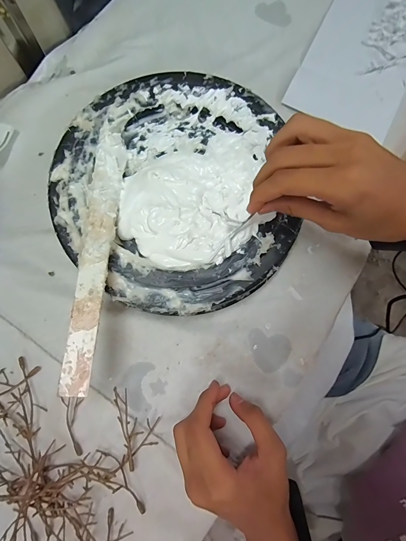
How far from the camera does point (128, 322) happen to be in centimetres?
31.6

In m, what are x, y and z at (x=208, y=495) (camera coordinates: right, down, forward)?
(0.005, 0.182, 0.228)

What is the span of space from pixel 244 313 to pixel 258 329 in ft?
0.07

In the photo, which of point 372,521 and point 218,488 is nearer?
point 218,488

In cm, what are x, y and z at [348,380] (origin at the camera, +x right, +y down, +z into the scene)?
(19.1, 14.5, 37.1)

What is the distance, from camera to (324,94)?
1.266 feet

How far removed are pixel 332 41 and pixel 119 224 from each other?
40.4 cm

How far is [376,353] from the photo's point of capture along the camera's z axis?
0.39 meters

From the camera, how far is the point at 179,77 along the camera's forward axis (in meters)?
0.33

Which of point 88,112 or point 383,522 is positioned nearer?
point 383,522

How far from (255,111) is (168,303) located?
24.0cm

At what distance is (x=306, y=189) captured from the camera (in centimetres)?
20.6

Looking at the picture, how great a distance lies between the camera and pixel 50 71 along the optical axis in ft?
1.26

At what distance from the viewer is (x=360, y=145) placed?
0.20m

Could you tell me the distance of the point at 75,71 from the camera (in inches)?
15.24

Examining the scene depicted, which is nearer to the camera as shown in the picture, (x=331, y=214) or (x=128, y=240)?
(x=331, y=214)

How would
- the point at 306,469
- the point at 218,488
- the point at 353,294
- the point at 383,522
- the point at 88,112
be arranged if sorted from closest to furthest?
the point at 218,488 < the point at 383,522 < the point at 88,112 < the point at 306,469 < the point at 353,294

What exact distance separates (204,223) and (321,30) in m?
0.36

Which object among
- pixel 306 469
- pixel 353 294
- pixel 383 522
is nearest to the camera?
pixel 383 522

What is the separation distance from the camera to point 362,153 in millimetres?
194

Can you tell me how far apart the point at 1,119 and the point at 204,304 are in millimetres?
347

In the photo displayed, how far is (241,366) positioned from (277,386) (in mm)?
43

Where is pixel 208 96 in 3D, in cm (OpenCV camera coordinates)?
(0.7, -19.9, 32.4)
